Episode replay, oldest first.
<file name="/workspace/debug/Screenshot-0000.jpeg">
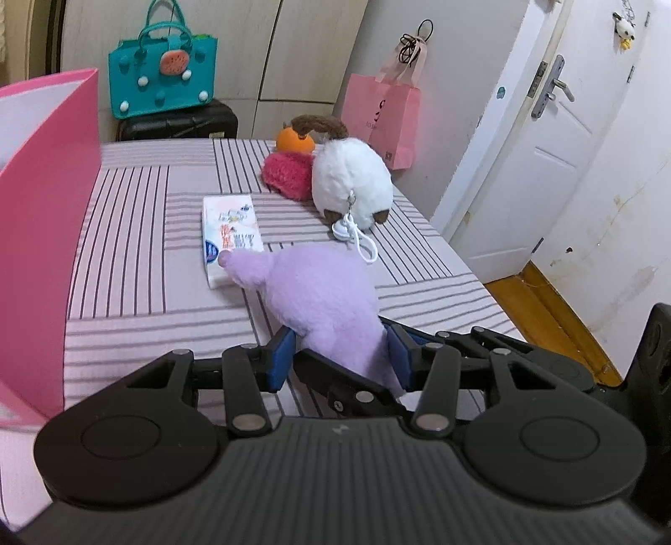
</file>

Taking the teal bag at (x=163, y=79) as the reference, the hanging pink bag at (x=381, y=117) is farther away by 28.6 centimetres.
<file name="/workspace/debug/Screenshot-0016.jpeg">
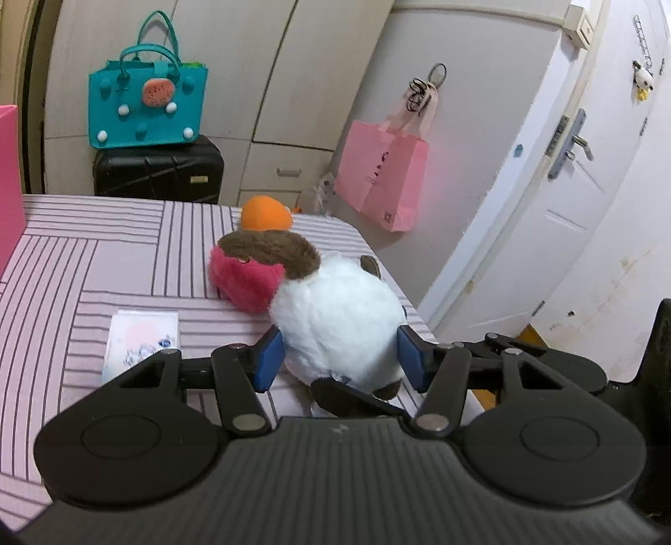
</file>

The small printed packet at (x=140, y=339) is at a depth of 14.0 centimetres.
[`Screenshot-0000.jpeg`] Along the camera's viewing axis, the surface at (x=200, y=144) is 34.8 centimetres out.
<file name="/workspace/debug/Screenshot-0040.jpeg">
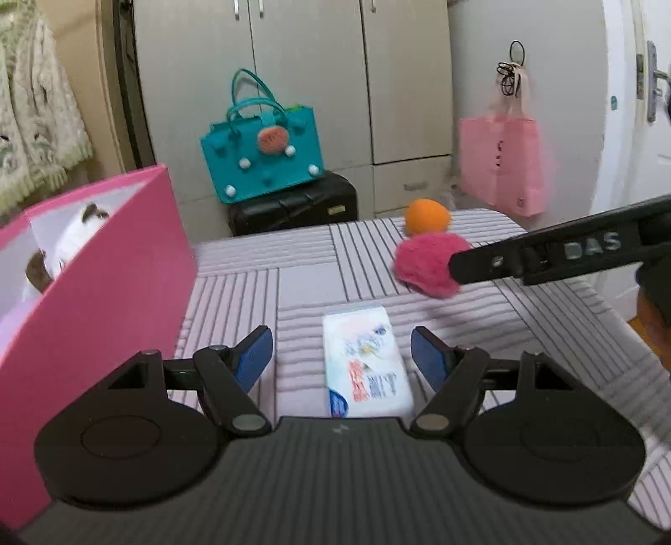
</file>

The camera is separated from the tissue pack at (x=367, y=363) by 16.4 centimetres.
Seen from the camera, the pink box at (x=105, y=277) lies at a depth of 12.8 centimetres.
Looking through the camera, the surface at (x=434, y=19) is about 83.2 centimetres away.
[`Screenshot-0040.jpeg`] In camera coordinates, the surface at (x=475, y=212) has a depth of 36.4 centimetres.
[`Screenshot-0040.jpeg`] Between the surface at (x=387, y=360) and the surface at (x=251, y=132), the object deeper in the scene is the surface at (x=251, y=132).
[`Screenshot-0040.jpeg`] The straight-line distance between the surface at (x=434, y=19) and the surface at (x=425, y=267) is 108.1 centimetres.
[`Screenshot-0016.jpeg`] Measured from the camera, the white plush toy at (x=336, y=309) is 14.2 centimetres away.
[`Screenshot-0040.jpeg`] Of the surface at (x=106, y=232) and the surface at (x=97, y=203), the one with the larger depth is the surface at (x=97, y=203).
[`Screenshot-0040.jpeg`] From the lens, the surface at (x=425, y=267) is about 23.2 centimetres away.
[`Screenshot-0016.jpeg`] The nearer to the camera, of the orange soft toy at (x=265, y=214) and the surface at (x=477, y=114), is the orange soft toy at (x=265, y=214).
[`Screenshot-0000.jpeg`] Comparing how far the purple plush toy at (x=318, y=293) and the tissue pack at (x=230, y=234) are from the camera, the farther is the tissue pack.
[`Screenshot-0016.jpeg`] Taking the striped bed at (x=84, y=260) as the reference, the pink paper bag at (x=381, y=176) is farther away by 68.4 centimetres.
